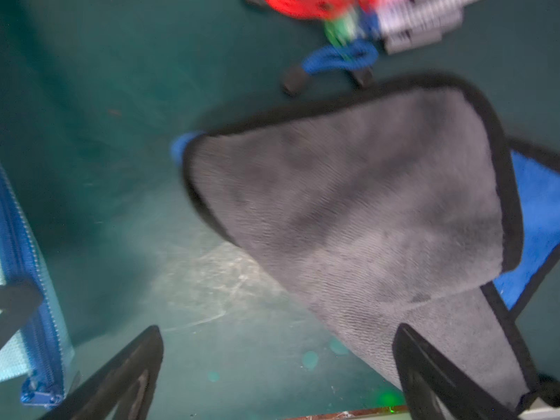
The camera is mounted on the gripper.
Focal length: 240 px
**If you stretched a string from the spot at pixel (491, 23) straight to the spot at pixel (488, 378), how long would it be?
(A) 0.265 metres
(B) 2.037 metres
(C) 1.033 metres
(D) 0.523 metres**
A

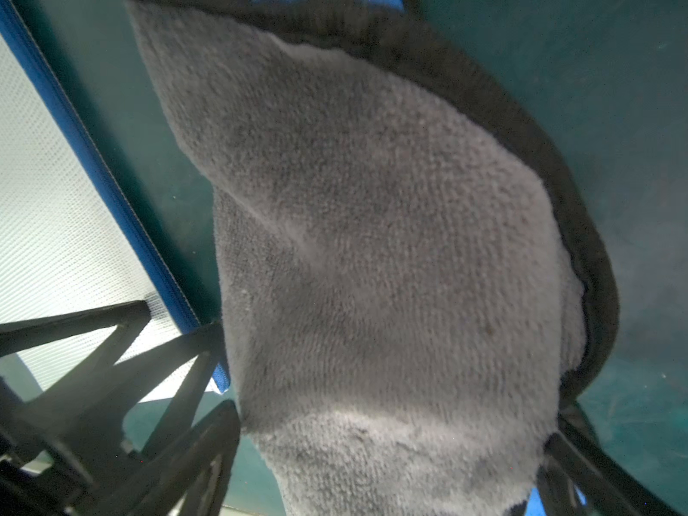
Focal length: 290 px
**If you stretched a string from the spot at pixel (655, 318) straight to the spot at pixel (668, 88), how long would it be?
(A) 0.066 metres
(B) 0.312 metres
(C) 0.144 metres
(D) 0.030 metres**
A

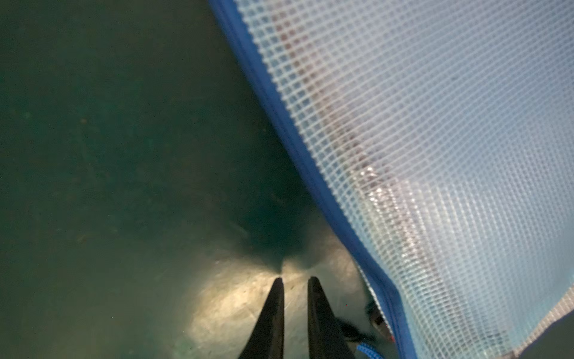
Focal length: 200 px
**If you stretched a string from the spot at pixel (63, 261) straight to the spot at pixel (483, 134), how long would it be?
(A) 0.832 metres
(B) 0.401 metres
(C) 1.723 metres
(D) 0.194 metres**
D

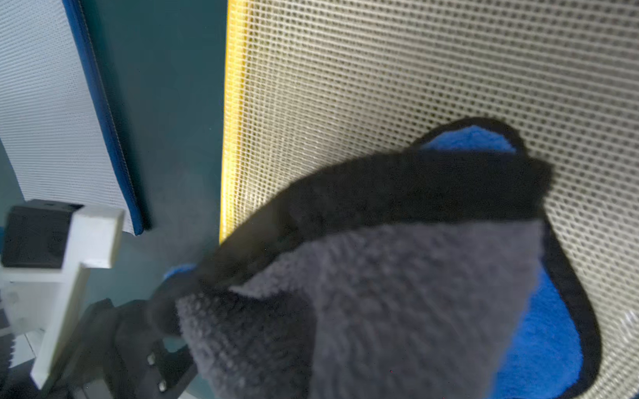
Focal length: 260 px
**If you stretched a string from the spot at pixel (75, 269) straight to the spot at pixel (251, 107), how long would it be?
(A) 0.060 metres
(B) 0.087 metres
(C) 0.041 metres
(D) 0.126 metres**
D

